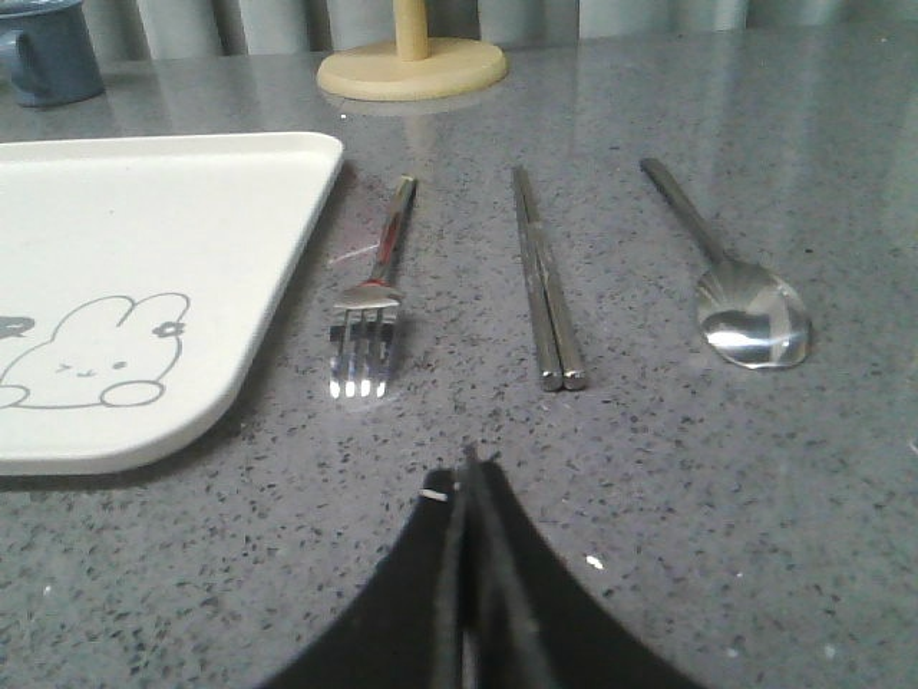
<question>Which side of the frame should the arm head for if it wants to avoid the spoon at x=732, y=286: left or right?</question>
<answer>left</answer>
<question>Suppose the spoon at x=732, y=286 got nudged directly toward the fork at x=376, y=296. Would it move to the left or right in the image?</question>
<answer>left</answer>
